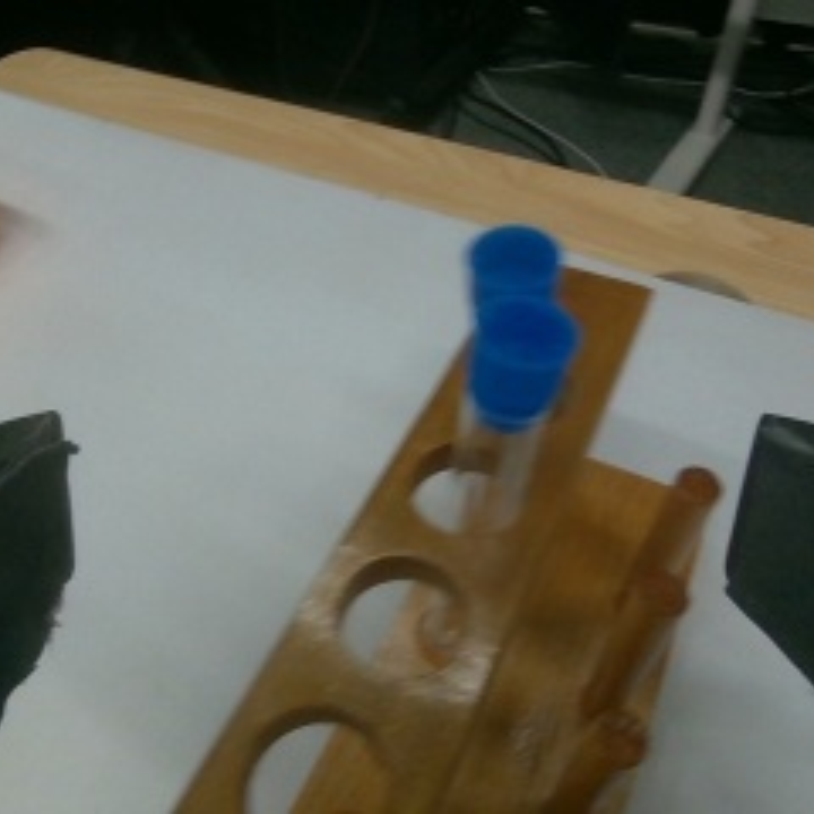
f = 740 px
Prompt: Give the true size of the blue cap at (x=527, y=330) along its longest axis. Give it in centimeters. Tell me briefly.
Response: Maybe 2.1 cm.

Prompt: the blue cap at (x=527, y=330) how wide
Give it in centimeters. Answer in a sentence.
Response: I'd put it at 1.4 cm.

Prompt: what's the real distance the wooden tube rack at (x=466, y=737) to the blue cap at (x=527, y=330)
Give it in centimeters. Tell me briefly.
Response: Straight line: 6.5 cm.

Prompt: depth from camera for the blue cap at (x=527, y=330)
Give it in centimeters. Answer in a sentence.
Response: The blue cap at (x=527, y=330) sits about 11.7 cm away.

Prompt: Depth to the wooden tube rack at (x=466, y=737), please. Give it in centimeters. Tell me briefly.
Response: Maybe 11.6 cm.

